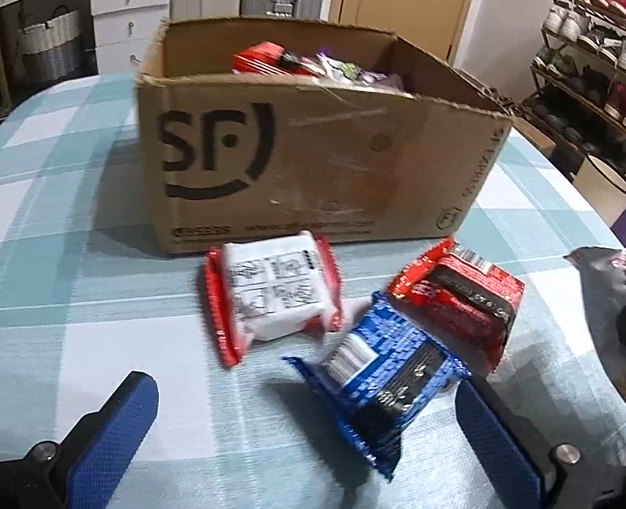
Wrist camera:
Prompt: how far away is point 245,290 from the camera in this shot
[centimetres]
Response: Approx. 18.1 cm

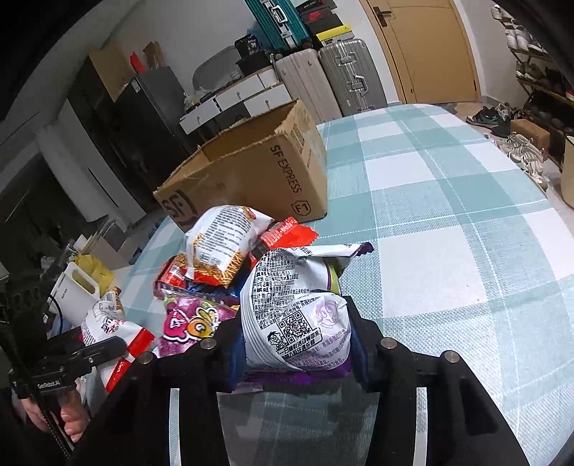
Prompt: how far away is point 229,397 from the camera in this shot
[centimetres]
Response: Approx. 14.0 cm

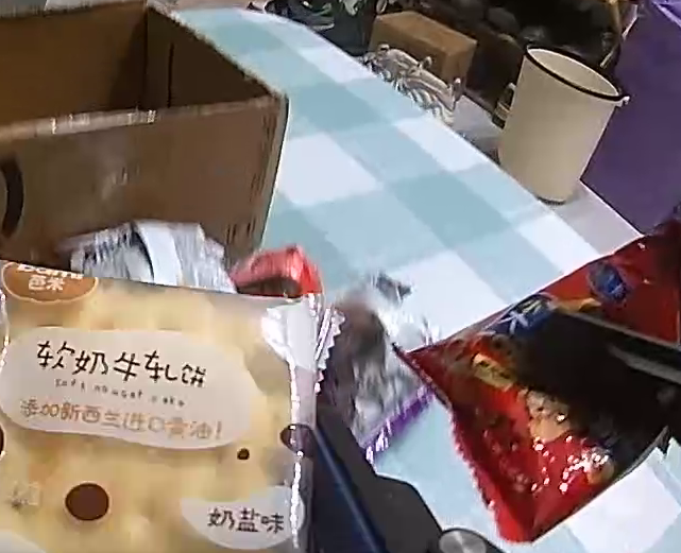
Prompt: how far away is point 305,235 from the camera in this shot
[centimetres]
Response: Approx. 47.6 cm

